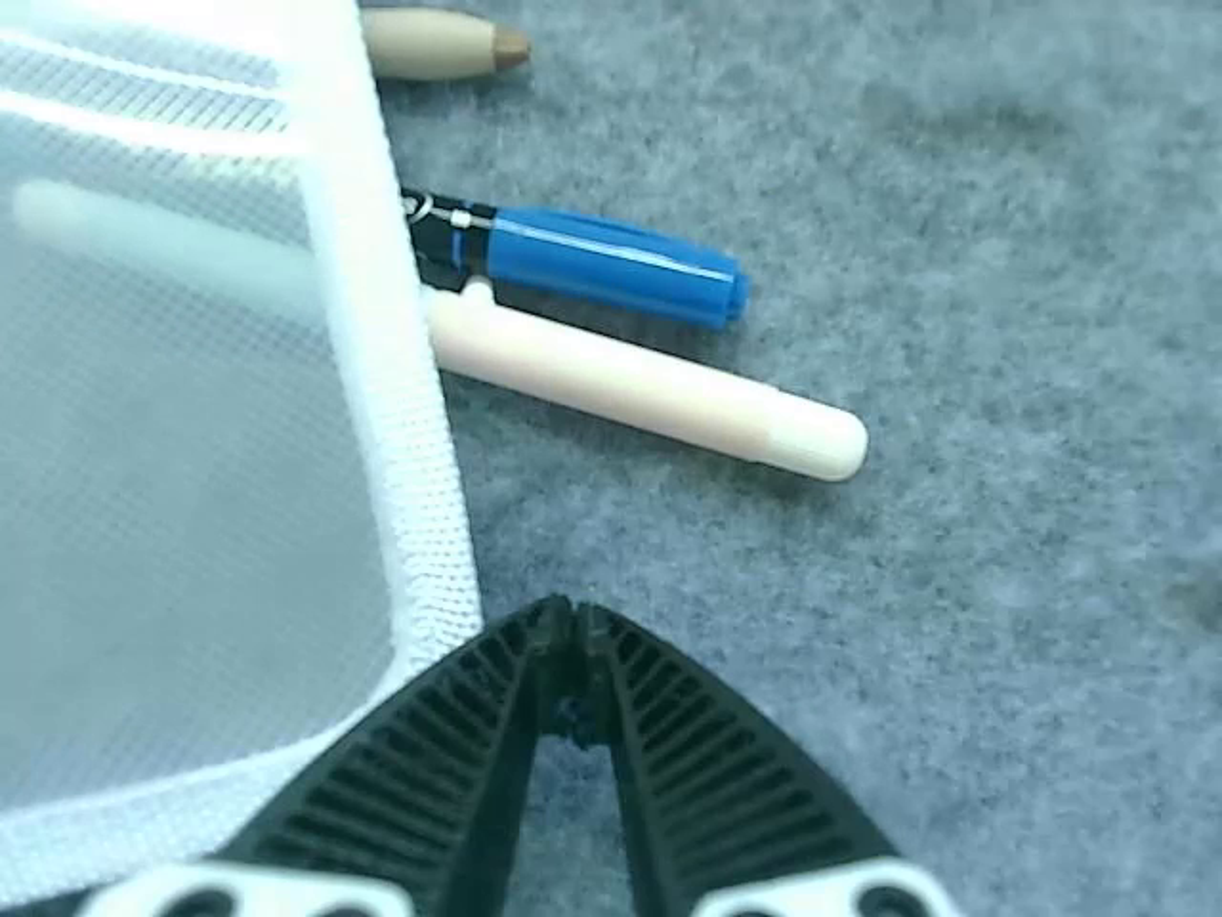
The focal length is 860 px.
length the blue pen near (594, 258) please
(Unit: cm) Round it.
At full length, the blue pen near (594, 258) measures close to 5 cm.

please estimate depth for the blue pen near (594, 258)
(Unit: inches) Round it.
The distance from the camera to the blue pen near (594, 258) is 5 in.

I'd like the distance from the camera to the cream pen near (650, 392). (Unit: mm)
The camera is separated from the cream pen near (650, 392) by 131 mm.

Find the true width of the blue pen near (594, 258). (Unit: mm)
The breadth of the blue pen near (594, 258) is about 13 mm.

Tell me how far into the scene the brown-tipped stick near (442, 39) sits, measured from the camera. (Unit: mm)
The brown-tipped stick near (442, 39) has a depth from the camera of 141 mm.

